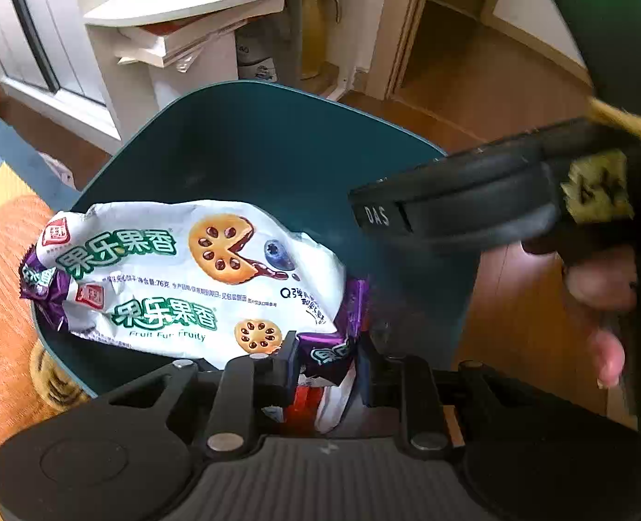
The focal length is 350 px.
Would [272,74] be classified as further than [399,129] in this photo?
Yes

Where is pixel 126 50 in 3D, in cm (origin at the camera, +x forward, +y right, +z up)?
(45.1, -33.9, 36.0)

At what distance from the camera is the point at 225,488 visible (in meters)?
0.048

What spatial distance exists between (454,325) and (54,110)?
1129mm

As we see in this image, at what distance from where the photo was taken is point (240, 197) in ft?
1.046

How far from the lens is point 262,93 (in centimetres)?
22.7

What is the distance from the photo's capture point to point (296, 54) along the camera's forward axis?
25.72 inches

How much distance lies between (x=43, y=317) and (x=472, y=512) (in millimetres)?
190

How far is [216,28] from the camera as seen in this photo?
44.4 cm

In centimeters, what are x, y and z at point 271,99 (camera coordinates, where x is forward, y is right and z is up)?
(22.9, -3.5, 11.5)

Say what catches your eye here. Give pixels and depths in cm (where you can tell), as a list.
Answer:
- white biscuit wrapper (192, 272)
- teal waste bin (262, 142): 26.7 cm

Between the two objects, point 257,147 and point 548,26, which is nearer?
point 257,147

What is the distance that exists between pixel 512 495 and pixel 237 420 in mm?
55

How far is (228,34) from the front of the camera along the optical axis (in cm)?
51.6

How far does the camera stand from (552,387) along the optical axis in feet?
1.915

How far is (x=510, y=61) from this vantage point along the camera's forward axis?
45.50 inches

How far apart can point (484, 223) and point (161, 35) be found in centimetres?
51.2

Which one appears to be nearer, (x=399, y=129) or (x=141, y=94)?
(x=399, y=129)
